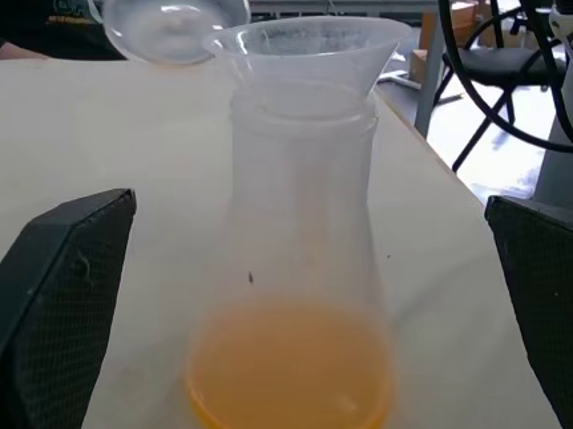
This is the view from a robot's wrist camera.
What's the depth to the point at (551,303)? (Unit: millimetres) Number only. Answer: 80
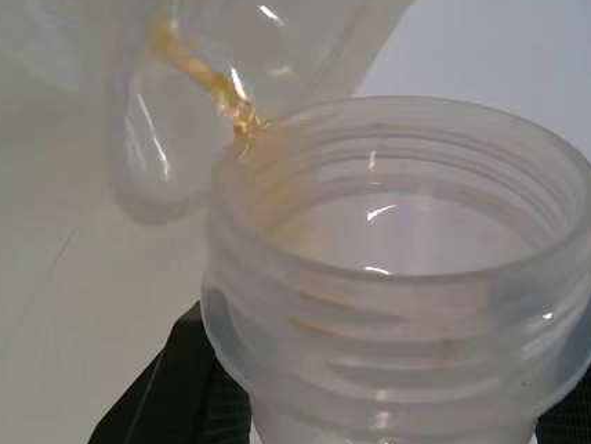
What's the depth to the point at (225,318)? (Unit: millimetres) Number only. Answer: 73
